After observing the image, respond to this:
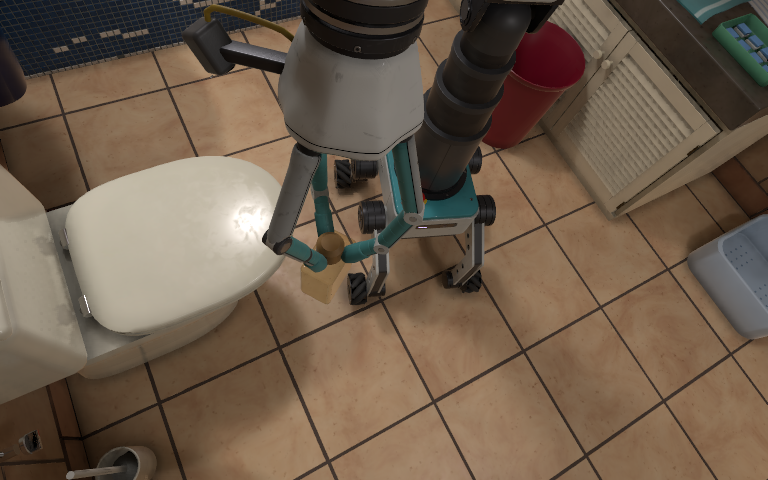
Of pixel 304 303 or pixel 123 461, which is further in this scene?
pixel 304 303

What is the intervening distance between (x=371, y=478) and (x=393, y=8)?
1.30 metres

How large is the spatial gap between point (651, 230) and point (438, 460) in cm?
118.1

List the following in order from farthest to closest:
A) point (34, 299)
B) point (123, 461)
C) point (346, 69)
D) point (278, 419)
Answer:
point (278, 419) > point (123, 461) > point (34, 299) > point (346, 69)

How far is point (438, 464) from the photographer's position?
1.30m

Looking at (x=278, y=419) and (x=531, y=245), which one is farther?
(x=531, y=245)

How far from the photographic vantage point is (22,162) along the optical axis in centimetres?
145.9

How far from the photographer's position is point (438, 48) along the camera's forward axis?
1968 mm

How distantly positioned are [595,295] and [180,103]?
1.61m

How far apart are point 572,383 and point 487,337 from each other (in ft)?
0.99

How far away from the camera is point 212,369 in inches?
51.39

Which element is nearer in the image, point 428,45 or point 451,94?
point 451,94

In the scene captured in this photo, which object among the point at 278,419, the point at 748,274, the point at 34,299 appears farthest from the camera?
the point at 748,274

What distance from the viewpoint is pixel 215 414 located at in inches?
49.62

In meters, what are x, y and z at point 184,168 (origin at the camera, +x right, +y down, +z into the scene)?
(-0.457, -0.164, 1.057)

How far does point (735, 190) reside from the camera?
187.8cm

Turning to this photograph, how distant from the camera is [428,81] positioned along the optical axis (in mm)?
1882

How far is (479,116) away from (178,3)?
126.2 cm

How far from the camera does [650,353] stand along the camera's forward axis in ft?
5.09

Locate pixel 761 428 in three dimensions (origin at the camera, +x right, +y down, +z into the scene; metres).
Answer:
(1.234, 0.616, 1.508)

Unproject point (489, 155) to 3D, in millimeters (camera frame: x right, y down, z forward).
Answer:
(407, -326, 1779)

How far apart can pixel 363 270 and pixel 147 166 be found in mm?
793

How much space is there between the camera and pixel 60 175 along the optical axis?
57.59 inches
